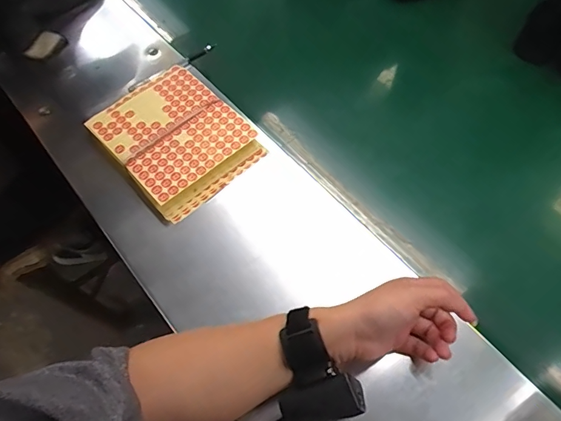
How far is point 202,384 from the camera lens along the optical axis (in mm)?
376

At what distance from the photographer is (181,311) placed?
46.6 cm

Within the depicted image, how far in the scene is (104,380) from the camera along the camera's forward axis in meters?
0.347

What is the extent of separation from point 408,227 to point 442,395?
1.071 feet

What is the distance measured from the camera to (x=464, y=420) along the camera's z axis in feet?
2.478

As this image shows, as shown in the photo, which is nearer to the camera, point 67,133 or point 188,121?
point 188,121

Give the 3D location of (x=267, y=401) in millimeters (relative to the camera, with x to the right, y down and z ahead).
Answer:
(-13, 178, 393)

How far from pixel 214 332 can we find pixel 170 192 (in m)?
0.189

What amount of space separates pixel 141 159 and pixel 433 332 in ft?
1.282

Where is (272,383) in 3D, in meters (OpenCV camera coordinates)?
(-0.007, 0.156, 0.382)

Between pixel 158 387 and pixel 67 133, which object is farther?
pixel 67 133

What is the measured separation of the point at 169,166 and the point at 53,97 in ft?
1.369

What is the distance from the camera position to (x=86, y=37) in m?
0.822

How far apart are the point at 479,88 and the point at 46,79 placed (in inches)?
30.16

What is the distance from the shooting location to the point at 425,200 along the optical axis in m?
0.874

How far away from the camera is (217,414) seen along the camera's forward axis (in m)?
0.380

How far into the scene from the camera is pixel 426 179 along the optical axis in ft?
2.822

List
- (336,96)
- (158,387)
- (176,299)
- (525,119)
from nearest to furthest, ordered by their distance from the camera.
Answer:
(158,387) → (176,299) → (525,119) → (336,96)

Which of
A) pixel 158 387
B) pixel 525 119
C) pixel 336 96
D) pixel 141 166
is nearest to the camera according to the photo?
pixel 158 387

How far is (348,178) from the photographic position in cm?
89.6

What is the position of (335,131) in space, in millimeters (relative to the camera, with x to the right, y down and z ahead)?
(112, -161, 867)

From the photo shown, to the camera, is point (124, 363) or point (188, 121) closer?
point (124, 363)

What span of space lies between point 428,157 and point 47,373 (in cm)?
73.5
